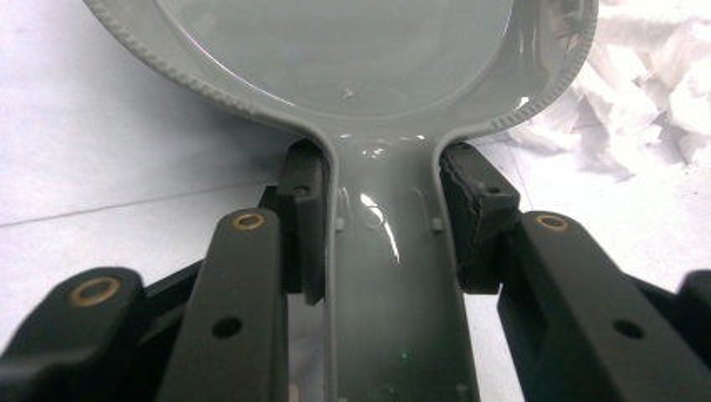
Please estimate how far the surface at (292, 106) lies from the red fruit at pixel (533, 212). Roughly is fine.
Not in frame.
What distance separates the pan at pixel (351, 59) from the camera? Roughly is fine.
About 123 mm.
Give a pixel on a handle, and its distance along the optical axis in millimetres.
(384, 252), 85 mm
